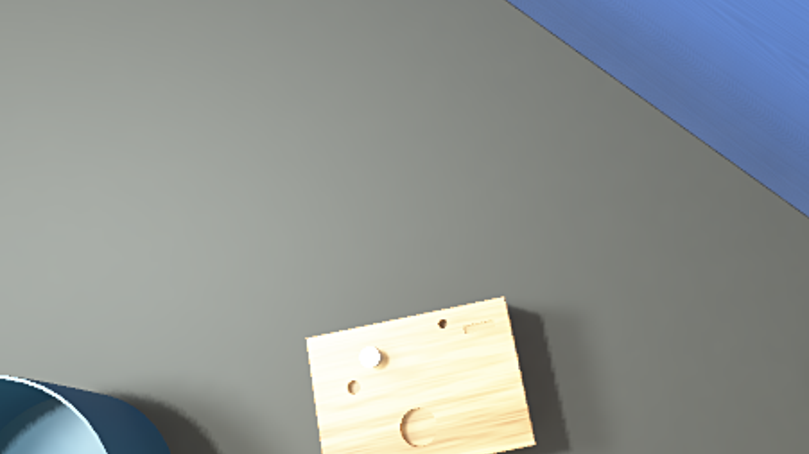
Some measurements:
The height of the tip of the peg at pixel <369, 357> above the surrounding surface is 0.012 m.
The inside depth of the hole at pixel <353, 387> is 0.006 m.
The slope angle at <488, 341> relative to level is 1 degree.
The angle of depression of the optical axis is 77 degrees.
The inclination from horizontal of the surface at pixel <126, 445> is 83 degrees.
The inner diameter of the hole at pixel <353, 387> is 0.008 m.
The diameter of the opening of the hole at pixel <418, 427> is 0.023 m.
